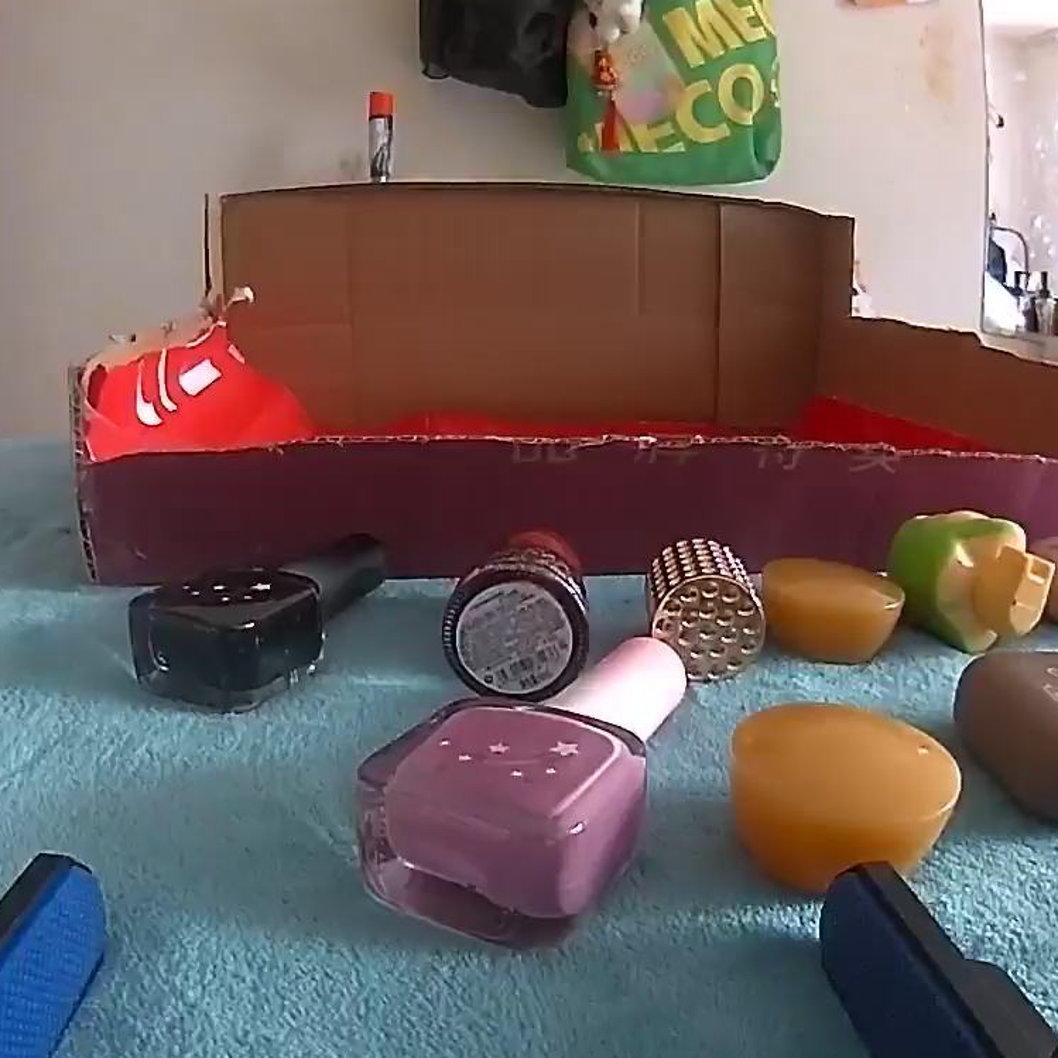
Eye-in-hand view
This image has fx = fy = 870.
If I flick the studded gold cylinder near column 704, row 606 sideways toward whichever left-or-right border of the image is farthest, does it go right or left? left
Dragging both straight at the camera, does the pink nail polish bottle near column 500, row 817 reach it after the studded gold cylinder near column 704, row 606? no
To grab the pink nail polish bottle near column 500, row 817 from the side while staying clear of the black bottle near column 225, row 639, approach from its left or right side, camera's view? right
In a camera coordinate system whose z axis points into the scene, would the studded gold cylinder near column 704, row 606 sit at a higher z than the pink nail polish bottle near column 500, row 817? yes
A person stands opposite the camera, facing it. Is 'reach right from the pink nail polish bottle near column 500, row 817' the right advice for getting the black bottle near column 225, row 639? yes
